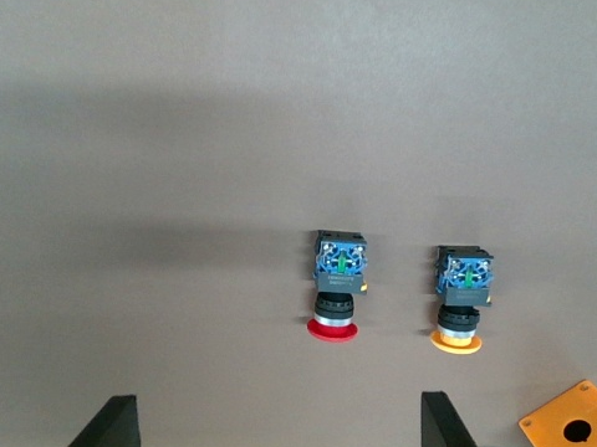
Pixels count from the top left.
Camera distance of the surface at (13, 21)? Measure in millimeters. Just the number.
310
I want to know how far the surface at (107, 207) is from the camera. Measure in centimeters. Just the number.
34.7
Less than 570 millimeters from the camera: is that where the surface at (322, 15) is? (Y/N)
Y.
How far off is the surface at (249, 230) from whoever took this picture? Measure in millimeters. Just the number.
357
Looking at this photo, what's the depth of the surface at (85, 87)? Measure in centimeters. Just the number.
32.3
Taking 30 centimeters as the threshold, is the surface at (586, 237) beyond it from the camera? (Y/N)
Y.
